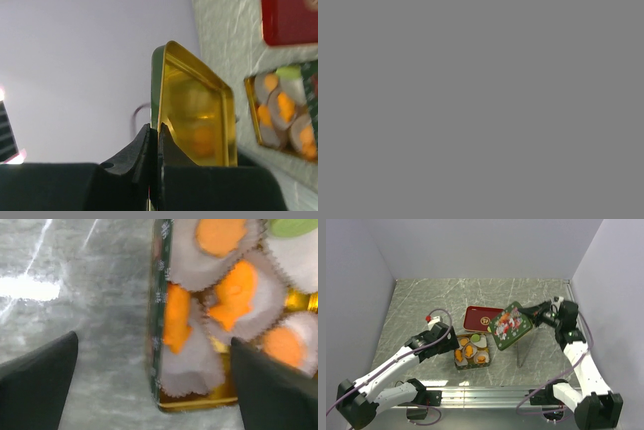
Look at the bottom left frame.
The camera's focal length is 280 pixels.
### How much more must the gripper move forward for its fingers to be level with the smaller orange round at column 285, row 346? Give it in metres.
I'd say 0.056 metres.

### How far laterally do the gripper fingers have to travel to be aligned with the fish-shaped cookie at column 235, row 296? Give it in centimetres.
Roughly 6.6 centimetres to the right.

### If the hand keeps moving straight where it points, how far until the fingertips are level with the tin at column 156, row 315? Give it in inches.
That'd be 1.6 inches.

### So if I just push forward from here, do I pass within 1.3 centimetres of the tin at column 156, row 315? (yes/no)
No.

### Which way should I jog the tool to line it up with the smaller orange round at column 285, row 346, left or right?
The answer is right.

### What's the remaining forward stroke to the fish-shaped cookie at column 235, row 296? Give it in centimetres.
About 7.7 centimetres.

